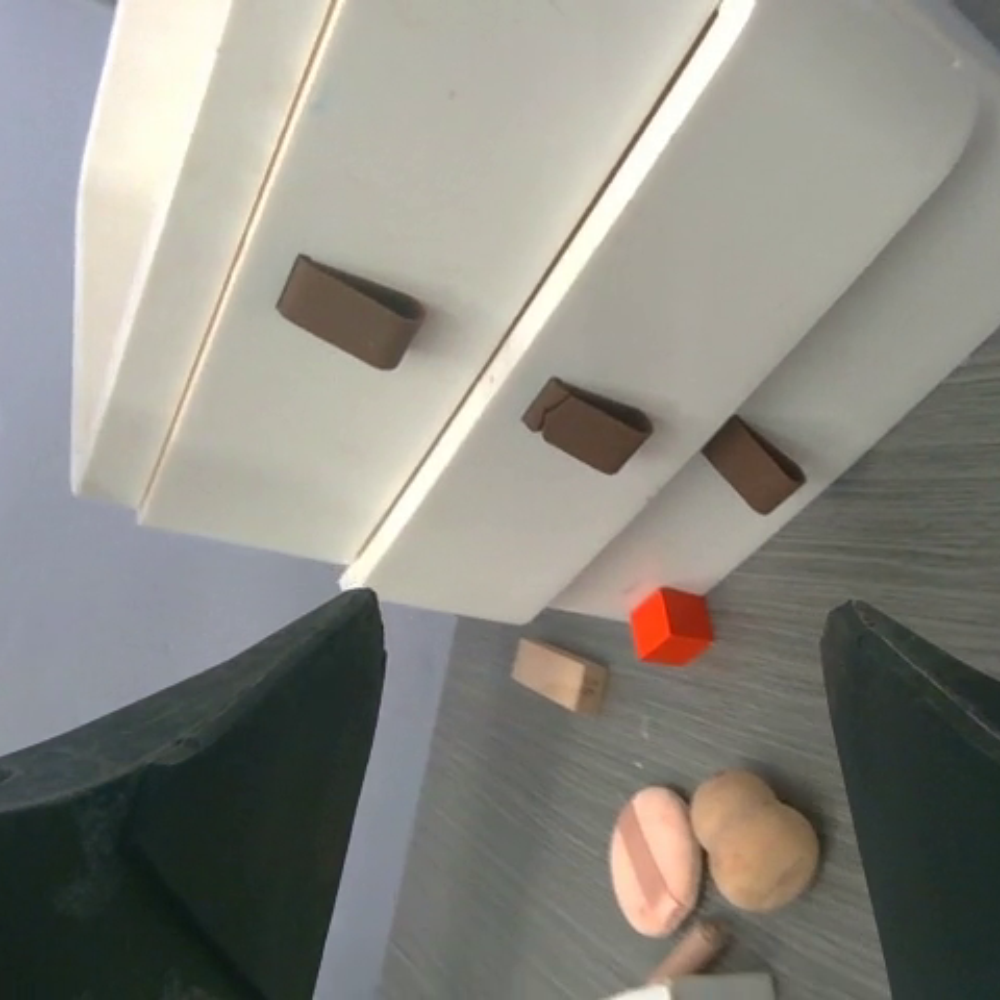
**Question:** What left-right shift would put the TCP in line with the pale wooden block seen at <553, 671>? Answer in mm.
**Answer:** left by 31

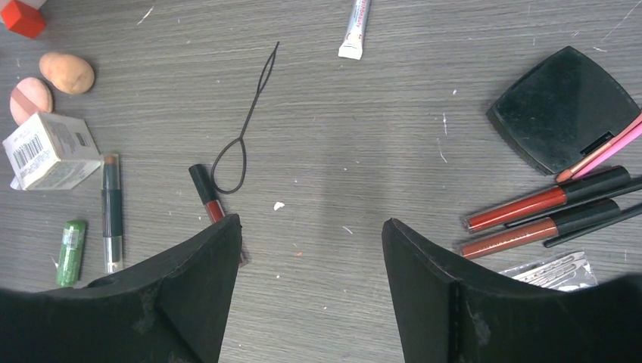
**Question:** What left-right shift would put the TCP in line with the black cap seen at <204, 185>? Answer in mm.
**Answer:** left by 100

